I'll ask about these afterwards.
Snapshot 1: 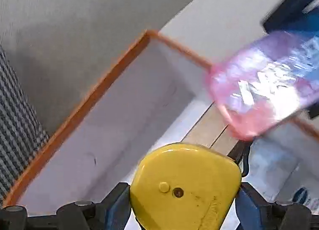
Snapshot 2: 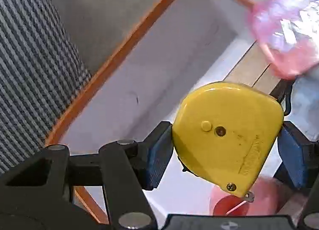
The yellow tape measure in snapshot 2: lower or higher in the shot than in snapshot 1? higher
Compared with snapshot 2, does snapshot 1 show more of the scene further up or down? up
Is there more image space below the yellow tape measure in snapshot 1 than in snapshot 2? no
